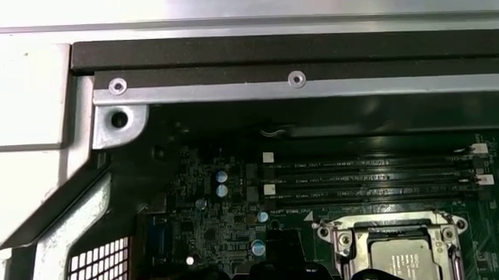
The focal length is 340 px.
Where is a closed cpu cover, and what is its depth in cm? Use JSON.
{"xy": [388, 225], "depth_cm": 22.7}
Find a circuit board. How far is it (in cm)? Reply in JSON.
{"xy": [199, 200], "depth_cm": 23.0}
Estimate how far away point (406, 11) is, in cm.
29.0
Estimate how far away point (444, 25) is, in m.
0.288
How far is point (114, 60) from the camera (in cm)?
9.5
